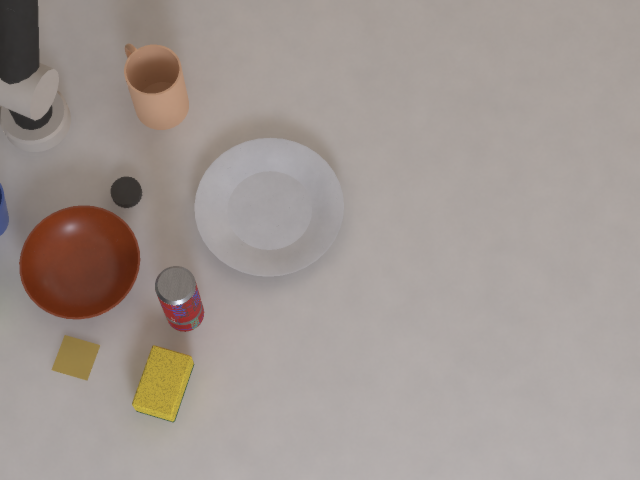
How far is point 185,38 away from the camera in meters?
1.83

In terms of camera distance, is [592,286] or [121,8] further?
[121,8]

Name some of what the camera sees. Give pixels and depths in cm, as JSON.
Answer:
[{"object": "plate", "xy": [269, 207], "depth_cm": 172.8}, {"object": "can", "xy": [179, 298], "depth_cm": 154.4}]

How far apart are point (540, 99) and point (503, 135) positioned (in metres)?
0.08

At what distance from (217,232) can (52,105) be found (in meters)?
0.31

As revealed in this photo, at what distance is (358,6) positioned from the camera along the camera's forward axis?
184.7 cm

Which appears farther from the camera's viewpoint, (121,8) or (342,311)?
(121,8)

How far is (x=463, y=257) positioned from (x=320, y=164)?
24.5 cm

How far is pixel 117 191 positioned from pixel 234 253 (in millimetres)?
194

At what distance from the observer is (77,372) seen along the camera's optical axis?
1.64 meters

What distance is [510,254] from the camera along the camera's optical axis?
1.71m

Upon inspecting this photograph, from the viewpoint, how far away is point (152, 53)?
1.72 m

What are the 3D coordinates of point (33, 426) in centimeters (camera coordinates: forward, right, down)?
(162.1, -38.6, 25.1)

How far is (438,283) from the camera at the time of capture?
66.66 inches

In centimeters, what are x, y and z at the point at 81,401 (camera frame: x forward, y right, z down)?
(163.3, -32.4, 21.9)

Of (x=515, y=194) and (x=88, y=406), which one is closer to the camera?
(x=88, y=406)

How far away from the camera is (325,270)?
1.70 m

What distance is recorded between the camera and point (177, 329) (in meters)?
1.66
